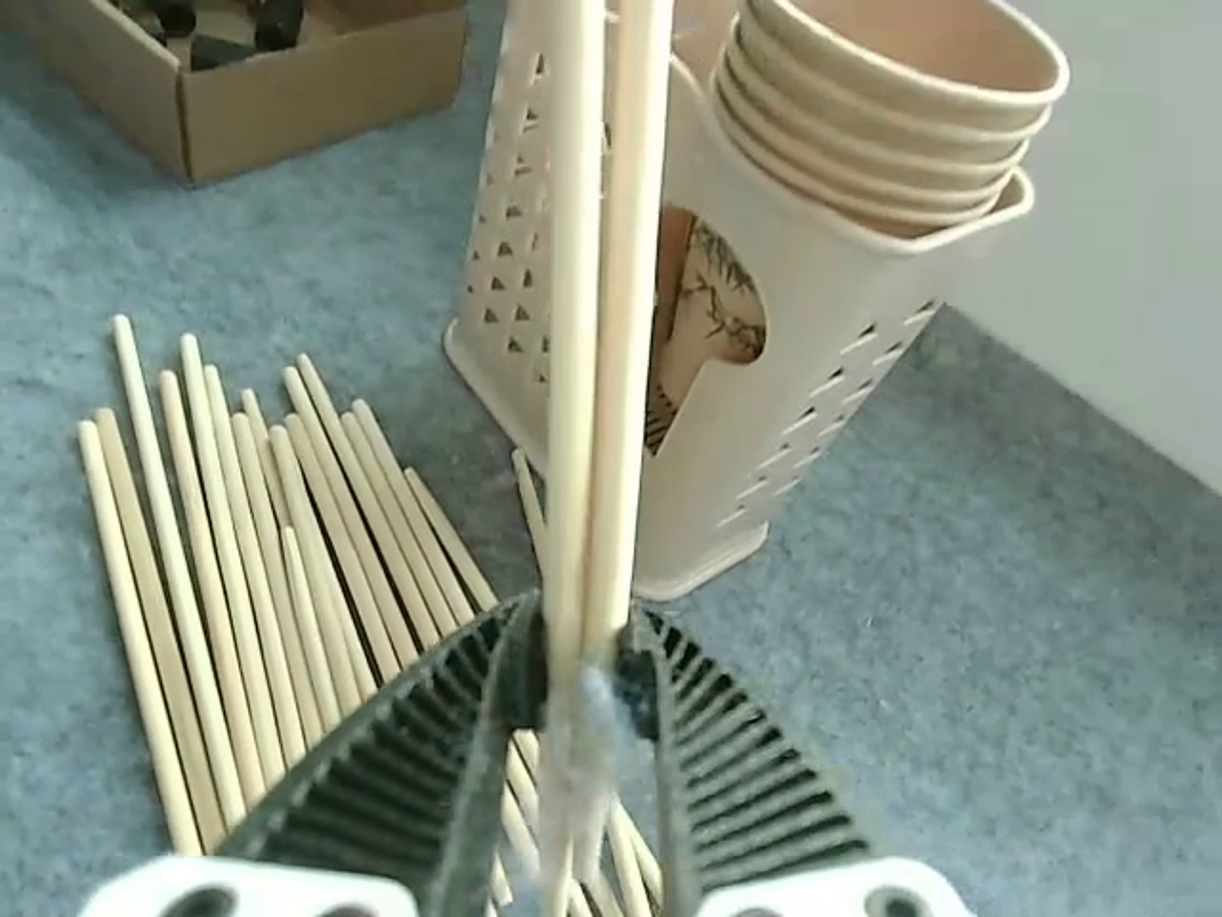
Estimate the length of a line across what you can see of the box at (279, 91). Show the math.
Physical span ~ 16.3 cm
Opposite edges: (79, 91), (455, 91)
Apparent span = 455 - 79 = 376 px
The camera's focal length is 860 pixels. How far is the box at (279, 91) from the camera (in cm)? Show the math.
Depth = focal length * physical span / apparent span = 860 * 16.3 / 376 = 37.3 cm
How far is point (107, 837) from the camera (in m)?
0.211
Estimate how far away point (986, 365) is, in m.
0.449
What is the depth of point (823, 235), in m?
0.186
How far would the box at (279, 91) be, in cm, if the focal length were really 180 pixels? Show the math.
Depth = focal length * physical span / apparent span = 180 * 16.3 / 376 = 7.8 cm
